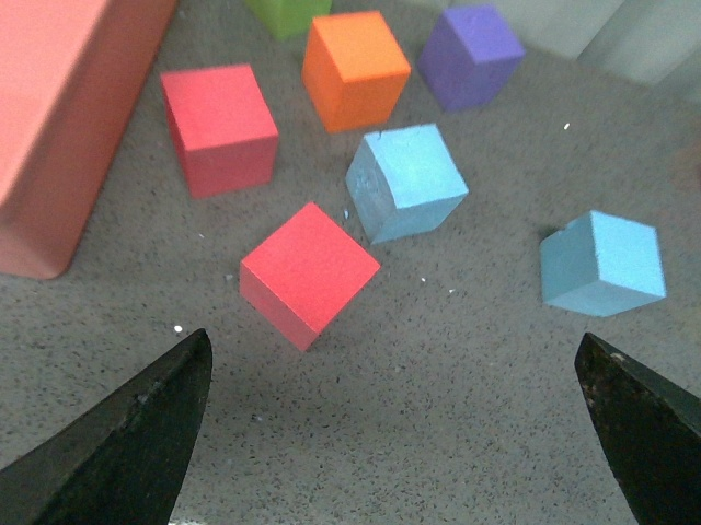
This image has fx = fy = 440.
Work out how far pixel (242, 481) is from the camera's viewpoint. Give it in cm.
24.8 cm.
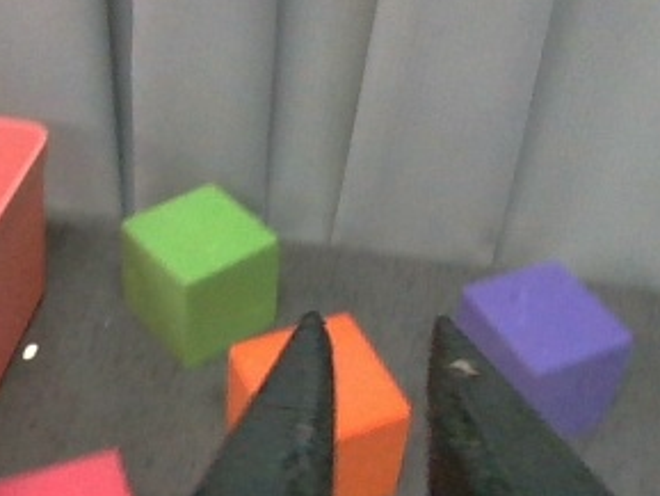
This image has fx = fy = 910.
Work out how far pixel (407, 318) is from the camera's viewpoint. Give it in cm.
51.8 cm.
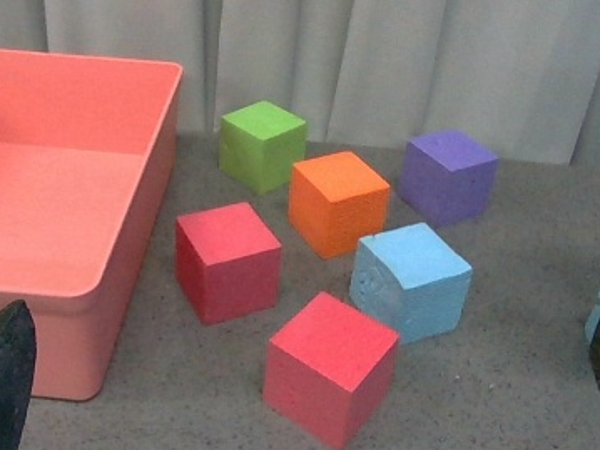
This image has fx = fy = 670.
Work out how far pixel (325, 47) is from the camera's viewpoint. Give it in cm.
68.6 cm.
